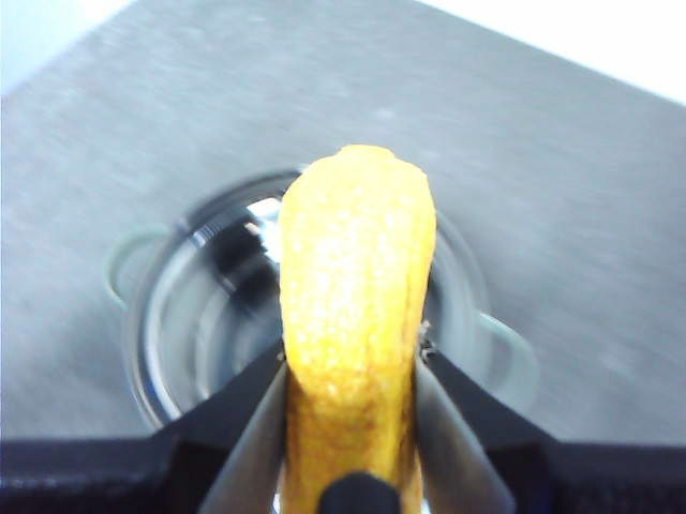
Operator: Please estimate how far the steamer at (183, 322) lies from the corn at (356, 311).
A: 0.068 m
B: 0.139 m
C: 0.285 m
Robot: C
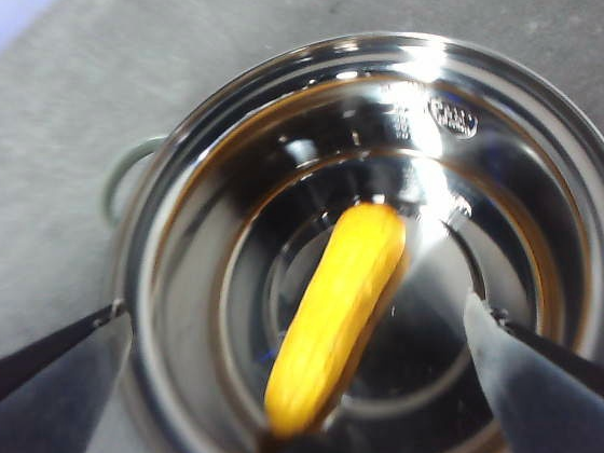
Operator: Please estimate how far the steamer at (218, 158) lies from the spot at (580, 84).
A: 0.830 m
B: 0.484 m
C: 0.283 m
D: 0.165 m
Robot: C
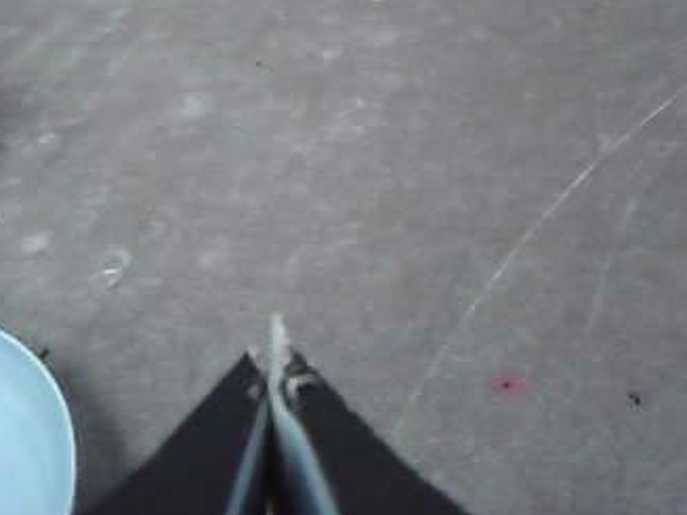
Operator: Please estimate how far the spot at (519, 215) lies from the spot at (89, 251).
A: 0.106 m
B: 0.286 m
C: 0.174 m
D: 0.470 m
Robot: C
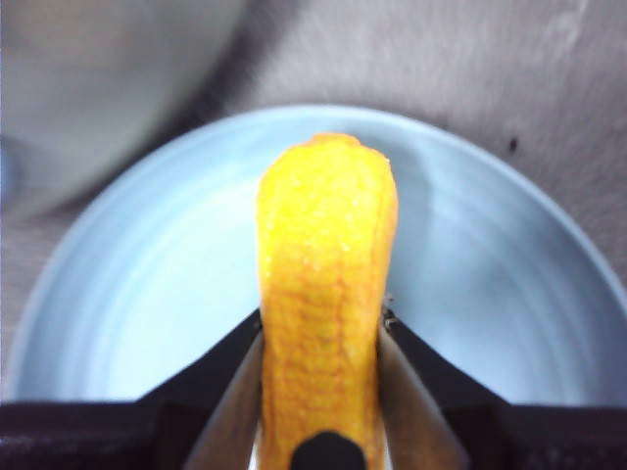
Operator: Please estimate how far the plate at (148, 295) lies from the steamer at (99, 79).
A: 0.040 m
B: 0.021 m
C: 0.078 m
D: 0.011 m
Robot: C
